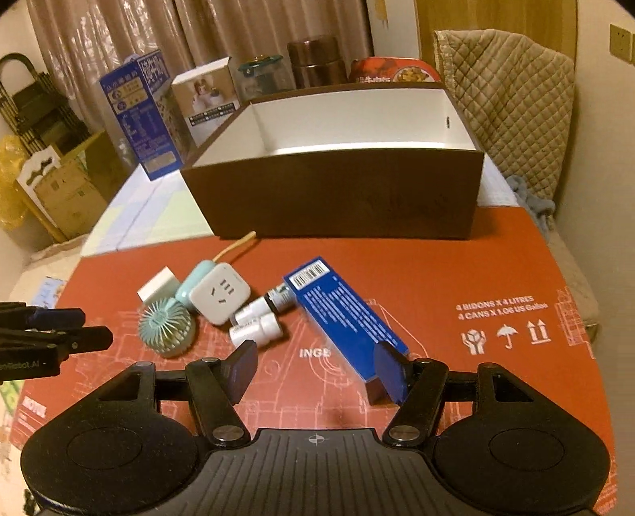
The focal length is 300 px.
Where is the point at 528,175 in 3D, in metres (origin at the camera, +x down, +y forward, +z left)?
(-0.244, 0.677, -0.596)

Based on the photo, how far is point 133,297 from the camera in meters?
0.367

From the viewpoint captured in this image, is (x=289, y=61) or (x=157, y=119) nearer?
(x=157, y=119)

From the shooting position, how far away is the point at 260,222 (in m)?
0.369

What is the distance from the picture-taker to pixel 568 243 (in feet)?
2.381

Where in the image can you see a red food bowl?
(393, 72)

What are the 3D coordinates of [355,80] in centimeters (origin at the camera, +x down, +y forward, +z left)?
(-39.0, 57.1, -8.4)

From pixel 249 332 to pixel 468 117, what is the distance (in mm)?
674

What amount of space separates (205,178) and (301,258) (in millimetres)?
150

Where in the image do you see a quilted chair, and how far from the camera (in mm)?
[513,102], 555 mm

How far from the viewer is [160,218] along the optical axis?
483mm

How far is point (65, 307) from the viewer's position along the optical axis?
38.5 centimetres

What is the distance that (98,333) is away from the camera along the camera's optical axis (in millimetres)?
174

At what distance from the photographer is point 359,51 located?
1.223 meters

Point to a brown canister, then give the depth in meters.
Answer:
(313,61), 0.505 meters

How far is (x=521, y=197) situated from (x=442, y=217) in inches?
19.34

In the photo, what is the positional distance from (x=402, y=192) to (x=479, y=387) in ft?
0.824

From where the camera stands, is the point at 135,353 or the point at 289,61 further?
the point at 289,61

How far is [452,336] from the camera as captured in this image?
0.826 ft

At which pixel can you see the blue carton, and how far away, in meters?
(345,318), 0.215 meters

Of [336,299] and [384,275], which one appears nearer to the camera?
[336,299]
